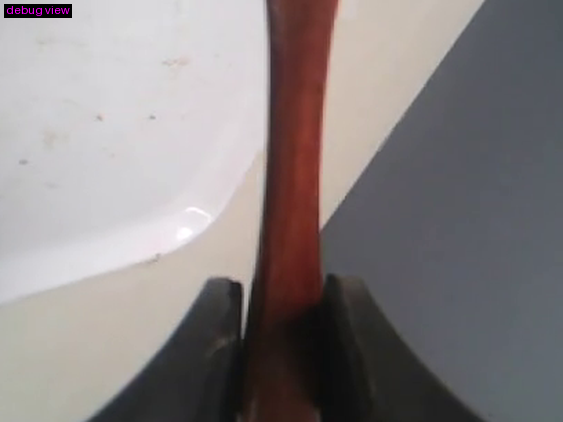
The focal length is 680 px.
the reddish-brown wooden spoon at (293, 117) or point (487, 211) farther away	point (487, 211)
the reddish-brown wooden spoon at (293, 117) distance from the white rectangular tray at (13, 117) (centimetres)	15.1
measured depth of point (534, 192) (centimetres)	42.7
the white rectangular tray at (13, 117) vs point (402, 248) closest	white rectangular tray at (13, 117)
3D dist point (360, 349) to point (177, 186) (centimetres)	23.7
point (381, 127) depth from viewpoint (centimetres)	43.5
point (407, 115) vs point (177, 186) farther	point (407, 115)
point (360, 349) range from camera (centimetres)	9.2
